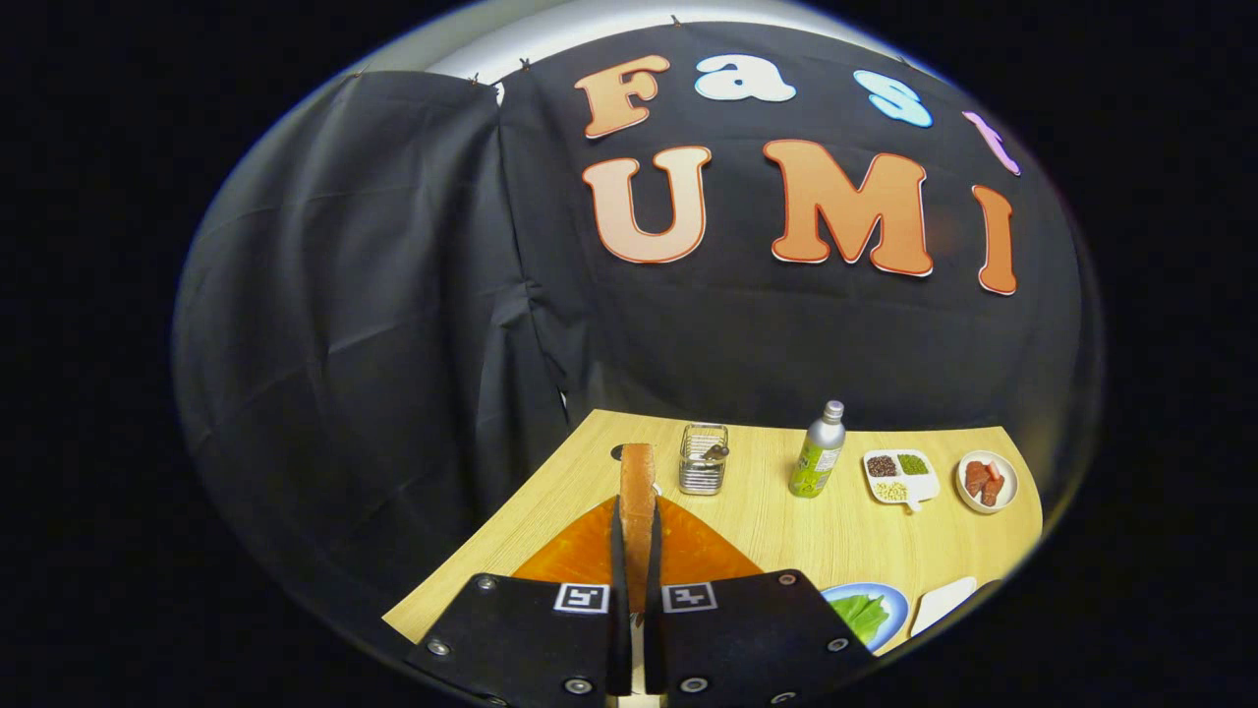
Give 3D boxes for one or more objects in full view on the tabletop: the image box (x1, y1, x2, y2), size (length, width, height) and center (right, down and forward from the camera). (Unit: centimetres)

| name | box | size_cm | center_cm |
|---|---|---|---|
| metal wire basket | [679, 423, 729, 496] | [12.9, 7.4, 13.5] | [12.5, 18.9, 50.9] |

